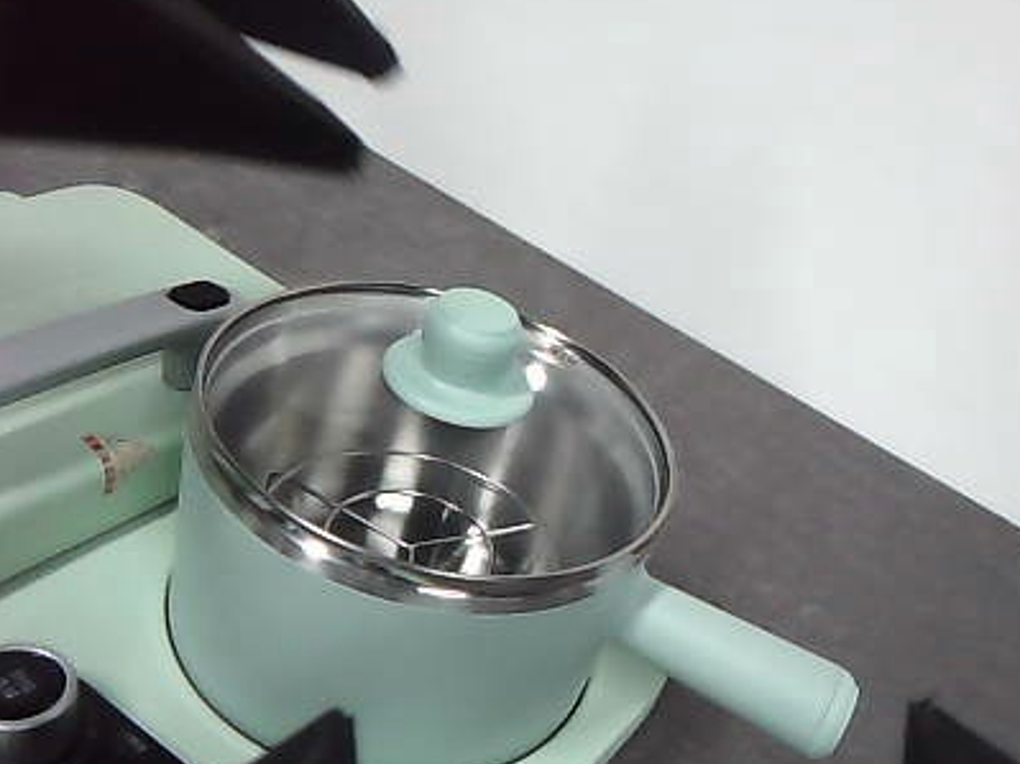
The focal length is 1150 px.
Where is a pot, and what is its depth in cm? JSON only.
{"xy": [423, 504], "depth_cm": 42.4}
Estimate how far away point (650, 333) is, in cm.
78.9
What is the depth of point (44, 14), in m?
0.247
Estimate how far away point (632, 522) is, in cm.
38.3
